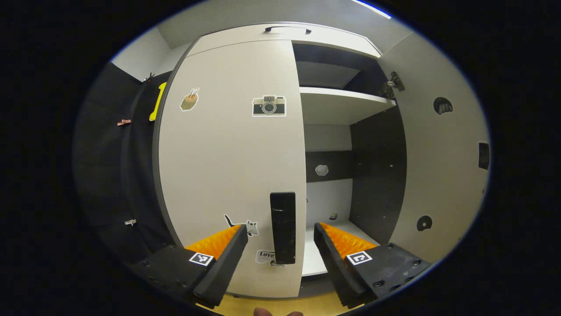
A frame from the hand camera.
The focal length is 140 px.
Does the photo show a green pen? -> No.
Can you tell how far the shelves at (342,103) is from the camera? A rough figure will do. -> About 27 cm.
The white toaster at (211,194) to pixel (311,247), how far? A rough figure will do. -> Not visible.
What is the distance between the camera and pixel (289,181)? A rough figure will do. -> About 19 cm.
